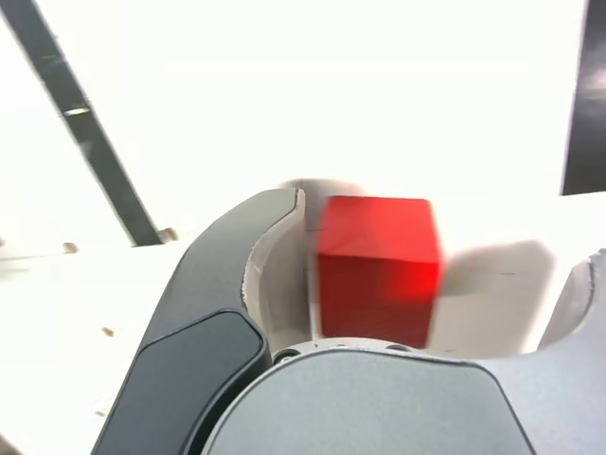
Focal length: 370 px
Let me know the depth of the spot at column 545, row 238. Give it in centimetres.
14.4 centimetres
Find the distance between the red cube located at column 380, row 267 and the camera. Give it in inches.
4.6 inches
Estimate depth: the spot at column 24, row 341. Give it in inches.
10.5 inches
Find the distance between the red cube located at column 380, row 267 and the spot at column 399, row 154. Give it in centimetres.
4.6 centimetres
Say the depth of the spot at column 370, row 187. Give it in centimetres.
14.7 centimetres
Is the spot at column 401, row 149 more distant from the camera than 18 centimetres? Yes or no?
no
